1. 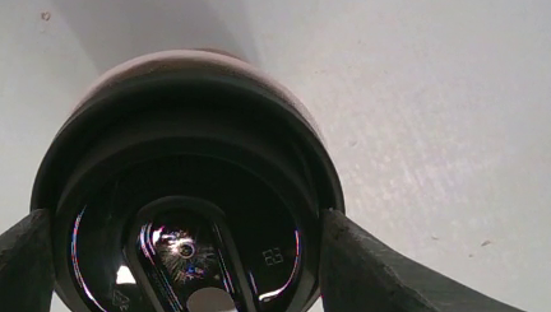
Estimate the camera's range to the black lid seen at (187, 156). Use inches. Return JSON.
{"answer_in": 5.3}
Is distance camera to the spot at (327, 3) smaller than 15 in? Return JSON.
{"answer": true}
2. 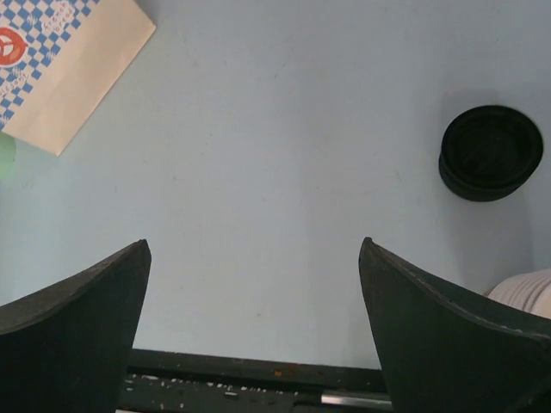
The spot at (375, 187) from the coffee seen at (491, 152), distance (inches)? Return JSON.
{"answer_in": 5.2}
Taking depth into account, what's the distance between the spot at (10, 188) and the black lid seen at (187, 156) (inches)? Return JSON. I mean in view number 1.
{"answer_in": 6.6}
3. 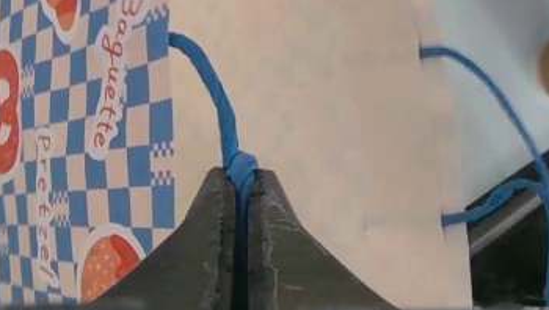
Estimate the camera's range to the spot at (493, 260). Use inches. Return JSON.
{"answer_in": 25.9}
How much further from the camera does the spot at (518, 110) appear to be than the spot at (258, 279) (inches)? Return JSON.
{"answer_in": 23.8}
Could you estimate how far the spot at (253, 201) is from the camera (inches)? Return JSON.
{"answer_in": 4.8}
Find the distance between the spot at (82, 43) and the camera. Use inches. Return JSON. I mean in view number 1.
{"answer_in": 9.4}
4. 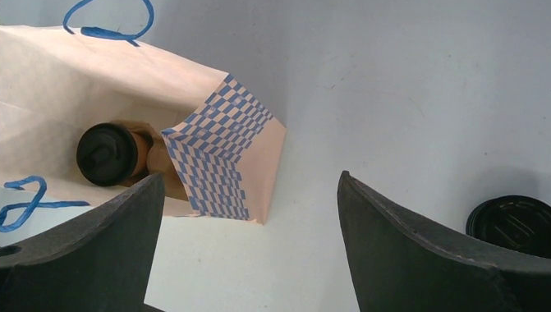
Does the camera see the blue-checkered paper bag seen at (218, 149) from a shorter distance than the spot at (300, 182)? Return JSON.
{"answer": true}
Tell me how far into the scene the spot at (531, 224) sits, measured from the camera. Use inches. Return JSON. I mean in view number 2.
{"answer_in": 16.9}
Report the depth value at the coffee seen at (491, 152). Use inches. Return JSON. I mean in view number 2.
{"answer_in": 15.2}
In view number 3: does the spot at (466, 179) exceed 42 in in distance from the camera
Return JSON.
{"answer": false}
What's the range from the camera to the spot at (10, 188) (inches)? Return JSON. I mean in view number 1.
{"answer_in": 10.2}
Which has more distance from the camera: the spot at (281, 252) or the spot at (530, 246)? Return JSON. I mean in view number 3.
{"answer": "spot at (530, 246)"}
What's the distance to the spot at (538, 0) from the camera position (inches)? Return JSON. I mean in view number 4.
{"answer_in": 20.8}
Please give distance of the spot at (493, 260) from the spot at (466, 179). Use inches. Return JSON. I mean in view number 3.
{"answer_in": 3.2}
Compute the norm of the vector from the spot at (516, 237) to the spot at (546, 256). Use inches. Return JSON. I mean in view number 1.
{"answer_in": 0.8}
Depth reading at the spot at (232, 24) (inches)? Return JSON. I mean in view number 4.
{"answer_in": 23.7}
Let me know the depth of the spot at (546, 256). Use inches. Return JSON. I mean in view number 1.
{"answer_in": 11.5}
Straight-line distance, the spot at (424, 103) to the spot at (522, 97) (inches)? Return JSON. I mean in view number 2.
{"answer_in": 4.3}
